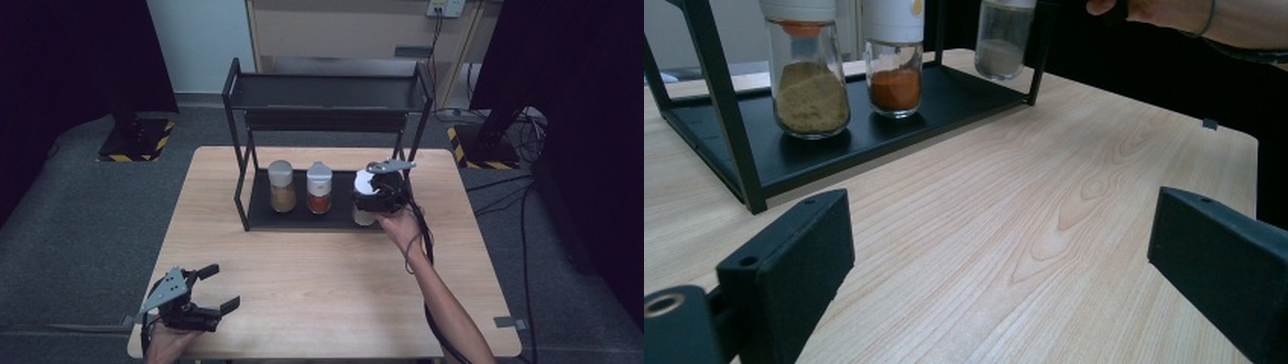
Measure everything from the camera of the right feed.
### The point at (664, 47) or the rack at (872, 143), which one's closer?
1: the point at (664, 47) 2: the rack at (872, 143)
2

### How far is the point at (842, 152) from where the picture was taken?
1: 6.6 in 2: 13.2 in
2

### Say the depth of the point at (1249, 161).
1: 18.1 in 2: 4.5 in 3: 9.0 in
1

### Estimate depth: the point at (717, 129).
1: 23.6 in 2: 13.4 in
2

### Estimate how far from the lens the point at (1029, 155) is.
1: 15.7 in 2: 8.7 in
1

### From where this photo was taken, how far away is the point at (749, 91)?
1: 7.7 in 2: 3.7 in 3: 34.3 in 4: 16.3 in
4

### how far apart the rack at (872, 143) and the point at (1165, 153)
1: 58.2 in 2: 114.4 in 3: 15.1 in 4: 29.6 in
3

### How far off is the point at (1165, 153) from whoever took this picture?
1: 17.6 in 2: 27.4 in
1

